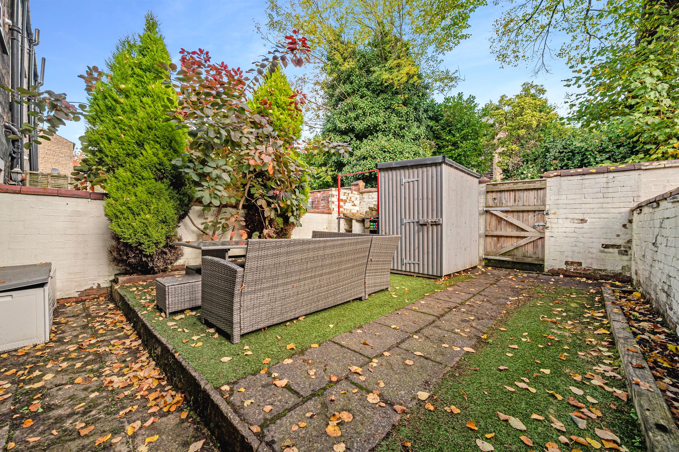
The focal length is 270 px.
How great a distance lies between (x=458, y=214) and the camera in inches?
200

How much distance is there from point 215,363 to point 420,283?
11.0ft

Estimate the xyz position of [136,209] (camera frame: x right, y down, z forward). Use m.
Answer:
(-2.69, -0.21, 3.59)

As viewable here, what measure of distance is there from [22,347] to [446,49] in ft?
48.4

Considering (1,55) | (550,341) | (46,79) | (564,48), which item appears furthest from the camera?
(46,79)

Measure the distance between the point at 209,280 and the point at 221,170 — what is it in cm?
198

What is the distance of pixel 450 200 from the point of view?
15.7 ft

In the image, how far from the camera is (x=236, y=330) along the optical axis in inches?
88.0

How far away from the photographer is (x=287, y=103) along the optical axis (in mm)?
5035

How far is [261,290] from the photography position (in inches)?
91.8

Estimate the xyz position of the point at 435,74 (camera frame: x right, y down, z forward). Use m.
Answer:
(4.26, -6.72, 12.02)

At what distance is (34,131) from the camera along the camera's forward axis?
125 inches

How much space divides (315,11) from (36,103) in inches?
489

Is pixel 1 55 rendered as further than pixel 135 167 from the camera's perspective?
Yes

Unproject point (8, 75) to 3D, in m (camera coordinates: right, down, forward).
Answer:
(-6.02, -2.74, 4.91)

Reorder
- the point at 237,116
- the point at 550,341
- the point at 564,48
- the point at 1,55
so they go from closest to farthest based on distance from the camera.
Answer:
the point at 550,341
the point at 237,116
the point at 1,55
the point at 564,48

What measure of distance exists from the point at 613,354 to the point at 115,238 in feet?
18.2

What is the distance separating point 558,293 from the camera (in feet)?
12.7

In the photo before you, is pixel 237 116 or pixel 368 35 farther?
pixel 368 35

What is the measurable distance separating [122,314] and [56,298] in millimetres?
1035

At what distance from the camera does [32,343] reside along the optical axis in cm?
241

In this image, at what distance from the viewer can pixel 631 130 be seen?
494 centimetres

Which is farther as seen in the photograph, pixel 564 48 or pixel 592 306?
pixel 564 48
